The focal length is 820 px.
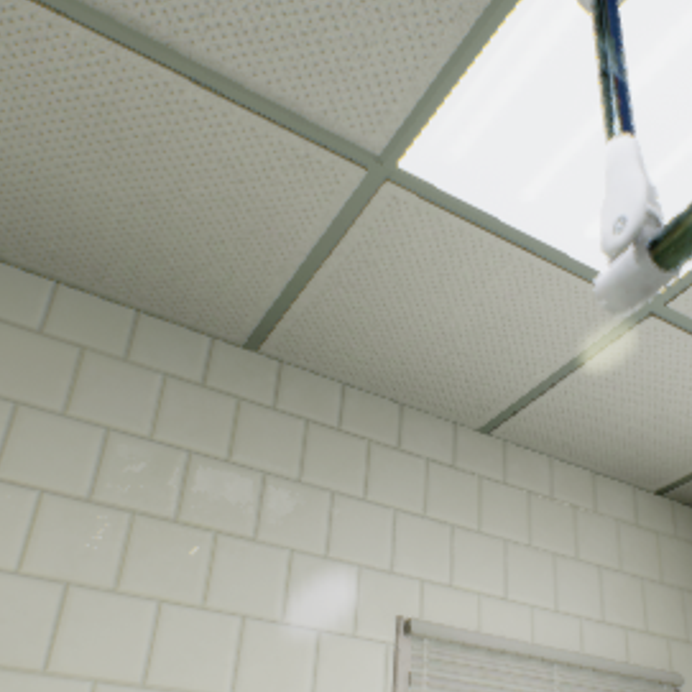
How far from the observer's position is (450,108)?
2.10 m

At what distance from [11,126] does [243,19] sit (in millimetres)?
717

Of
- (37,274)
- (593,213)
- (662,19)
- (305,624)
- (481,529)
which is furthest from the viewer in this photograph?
(481,529)

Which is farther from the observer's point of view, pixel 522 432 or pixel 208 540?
pixel 522 432

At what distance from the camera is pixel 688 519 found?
3672 millimetres

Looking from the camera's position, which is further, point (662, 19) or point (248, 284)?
point (248, 284)

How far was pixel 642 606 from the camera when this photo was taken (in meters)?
3.25

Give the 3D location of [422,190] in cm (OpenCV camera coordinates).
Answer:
(23, -42, 234)

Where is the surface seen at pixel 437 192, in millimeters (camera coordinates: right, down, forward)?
(273, -413, 2339)

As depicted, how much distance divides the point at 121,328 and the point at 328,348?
2.19ft

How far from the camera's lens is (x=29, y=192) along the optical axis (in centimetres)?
251

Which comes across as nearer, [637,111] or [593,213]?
[637,111]

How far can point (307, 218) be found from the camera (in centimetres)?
246

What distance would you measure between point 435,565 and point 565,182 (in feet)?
4.72

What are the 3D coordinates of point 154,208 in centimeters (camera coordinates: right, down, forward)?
(-51, -37, 250)

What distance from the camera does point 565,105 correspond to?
6.72 feet

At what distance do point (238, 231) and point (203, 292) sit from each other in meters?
0.33

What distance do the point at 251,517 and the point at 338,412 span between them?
560 millimetres

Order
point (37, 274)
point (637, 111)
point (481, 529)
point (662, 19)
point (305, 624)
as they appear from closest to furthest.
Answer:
point (662, 19), point (637, 111), point (305, 624), point (37, 274), point (481, 529)

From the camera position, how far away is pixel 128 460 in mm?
2619

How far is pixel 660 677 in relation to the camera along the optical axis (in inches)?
118

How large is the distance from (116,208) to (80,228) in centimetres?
16

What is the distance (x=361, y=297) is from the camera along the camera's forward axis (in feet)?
8.90
